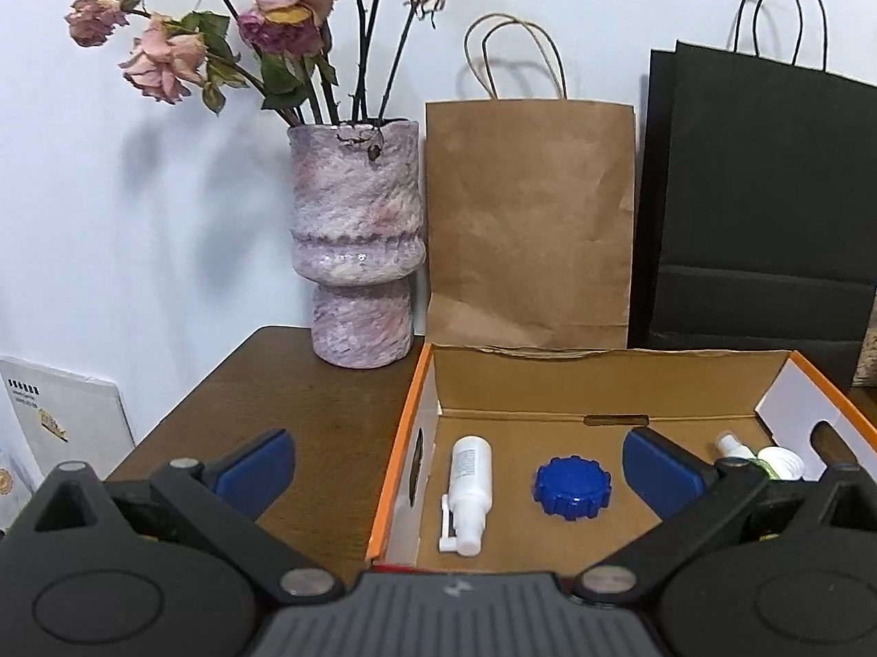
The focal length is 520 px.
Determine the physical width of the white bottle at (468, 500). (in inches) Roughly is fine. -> 1 in.
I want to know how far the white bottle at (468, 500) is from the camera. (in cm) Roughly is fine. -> 30 cm.
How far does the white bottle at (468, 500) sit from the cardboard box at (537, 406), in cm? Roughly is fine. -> 14 cm.
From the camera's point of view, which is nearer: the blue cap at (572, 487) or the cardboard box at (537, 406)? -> The blue cap.
